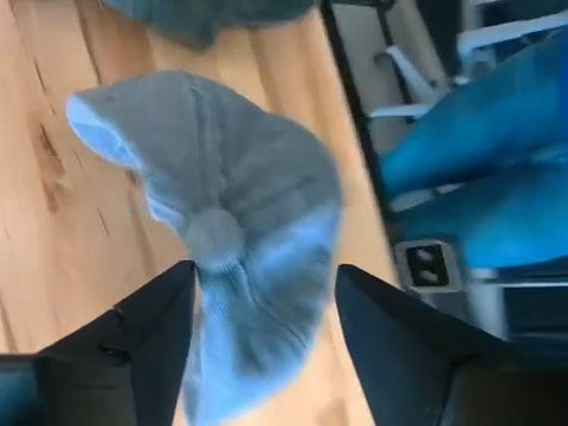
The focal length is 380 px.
Input: How far are the gripper fingertips from the top button located at (214, 231) (inches)?
Output: 1.1 in from the fingertips.
Input: Is the crown located at (238, 225) leftward or rightward of the gripper?
Output: Confirmed: left.
Input: fingertips to the crown located at (238, 225), forward component along the tool axis only (inches)?
Output: Approximately 0.9 in.
Input: by how far is the crown located at (238, 225) above or below the gripper axis in the wrist cam image
Answer in inches.
Output: That's 0.4 in up, gripper frame.
